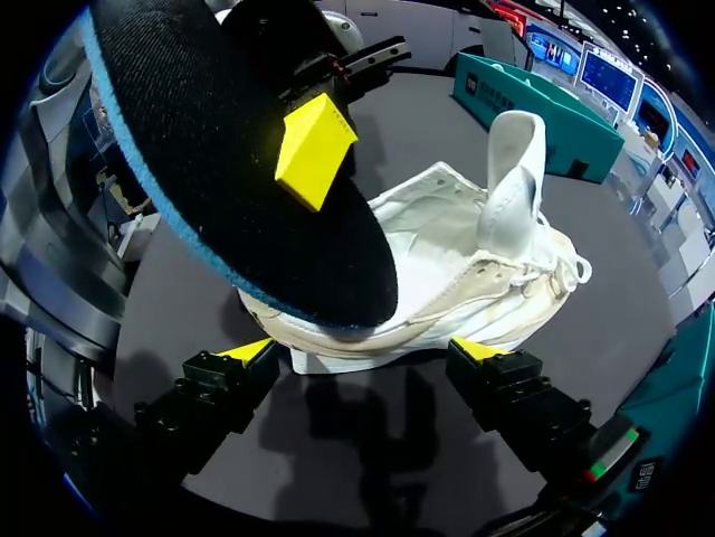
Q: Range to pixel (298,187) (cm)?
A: Around 6.9 centimetres.
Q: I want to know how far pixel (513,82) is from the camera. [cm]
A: Around 26.5 centimetres.
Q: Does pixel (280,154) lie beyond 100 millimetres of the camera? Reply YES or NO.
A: NO.
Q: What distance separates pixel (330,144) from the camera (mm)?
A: Around 77 millimetres.
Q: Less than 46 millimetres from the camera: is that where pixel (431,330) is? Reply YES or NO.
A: NO.
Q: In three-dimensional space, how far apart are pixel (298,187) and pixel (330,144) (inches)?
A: Around 0.8 inches.
